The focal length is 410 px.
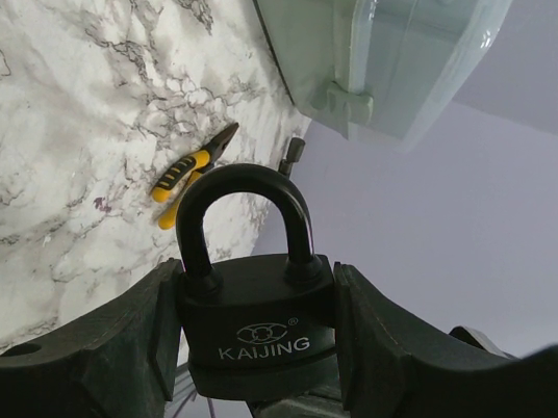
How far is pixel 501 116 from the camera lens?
2.929ft

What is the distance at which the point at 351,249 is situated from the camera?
871 mm

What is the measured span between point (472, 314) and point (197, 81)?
72.6 cm

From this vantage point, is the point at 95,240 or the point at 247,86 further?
the point at 247,86

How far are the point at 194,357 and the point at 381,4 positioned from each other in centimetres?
30.6

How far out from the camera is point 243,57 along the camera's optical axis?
1.411 feet

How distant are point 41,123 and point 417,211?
0.780 metres

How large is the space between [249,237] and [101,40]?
0.585m

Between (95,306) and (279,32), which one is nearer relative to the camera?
(95,306)

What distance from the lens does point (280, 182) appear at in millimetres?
116

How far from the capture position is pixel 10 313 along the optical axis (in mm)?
251

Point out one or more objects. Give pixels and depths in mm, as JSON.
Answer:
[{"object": "black padlock", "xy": [254, 336], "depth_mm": 126}]

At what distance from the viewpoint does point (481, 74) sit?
30.97 inches

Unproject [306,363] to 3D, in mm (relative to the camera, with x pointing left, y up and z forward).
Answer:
(-9, -51, 132)

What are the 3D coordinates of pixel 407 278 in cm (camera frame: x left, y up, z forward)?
(-26.8, -14.5, 84.5)

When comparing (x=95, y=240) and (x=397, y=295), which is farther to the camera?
(x=397, y=295)

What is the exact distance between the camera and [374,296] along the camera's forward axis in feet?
0.344

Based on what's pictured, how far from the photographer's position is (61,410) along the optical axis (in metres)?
0.059
